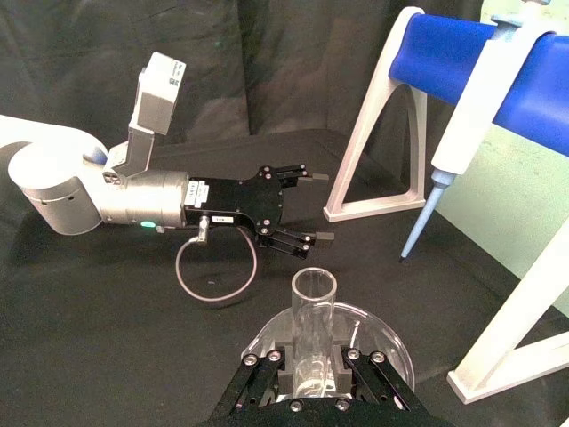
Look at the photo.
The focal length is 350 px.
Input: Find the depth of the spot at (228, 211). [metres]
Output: 0.340
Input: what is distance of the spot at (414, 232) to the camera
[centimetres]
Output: 34.1
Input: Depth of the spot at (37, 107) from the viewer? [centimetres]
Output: 63.4
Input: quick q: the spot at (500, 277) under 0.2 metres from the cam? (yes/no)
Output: No
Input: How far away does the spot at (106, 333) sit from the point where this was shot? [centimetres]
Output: 35.2
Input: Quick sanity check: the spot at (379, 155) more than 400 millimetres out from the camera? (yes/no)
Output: Yes
